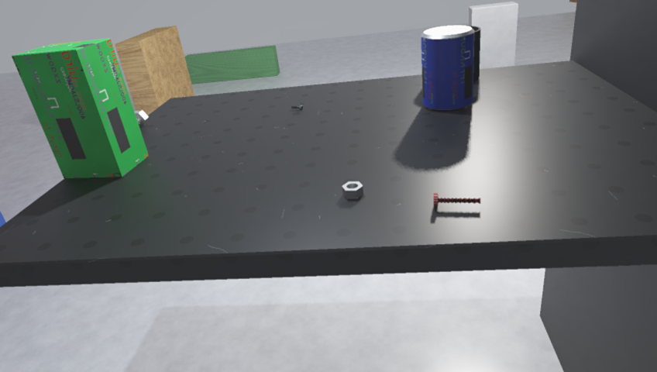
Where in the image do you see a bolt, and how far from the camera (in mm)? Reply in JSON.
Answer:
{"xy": [453, 200], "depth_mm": 437}

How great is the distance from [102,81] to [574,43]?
0.774m

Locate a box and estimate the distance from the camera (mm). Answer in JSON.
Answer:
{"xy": [83, 108], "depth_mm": 567}

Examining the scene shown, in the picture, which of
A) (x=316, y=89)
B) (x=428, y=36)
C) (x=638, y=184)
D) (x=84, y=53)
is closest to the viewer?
(x=638, y=184)

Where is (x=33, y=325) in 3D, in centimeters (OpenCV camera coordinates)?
(-85.2, 40.4, 133.2)

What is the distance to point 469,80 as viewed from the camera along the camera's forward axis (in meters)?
0.663

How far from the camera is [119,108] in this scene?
0.603 meters

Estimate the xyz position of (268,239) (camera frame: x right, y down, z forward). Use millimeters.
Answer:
(-56, 50, 432)

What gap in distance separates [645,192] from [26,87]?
2.269 feet

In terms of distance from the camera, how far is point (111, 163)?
599mm

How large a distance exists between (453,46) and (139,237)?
1.529ft

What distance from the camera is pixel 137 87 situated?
252.0 cm

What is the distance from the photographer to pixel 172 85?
274.1cm

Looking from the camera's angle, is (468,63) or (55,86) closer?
(55,86)

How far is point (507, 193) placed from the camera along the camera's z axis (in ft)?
1.487

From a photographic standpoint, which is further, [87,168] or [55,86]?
[87,168]

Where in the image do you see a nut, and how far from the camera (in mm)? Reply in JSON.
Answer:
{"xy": [352, 190], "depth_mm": 476}

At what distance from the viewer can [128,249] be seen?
1.459ft

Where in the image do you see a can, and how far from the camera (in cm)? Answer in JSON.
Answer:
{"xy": [448, 67], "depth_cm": 64.5}

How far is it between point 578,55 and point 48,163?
8.633 feet

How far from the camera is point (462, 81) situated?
2.151 ft
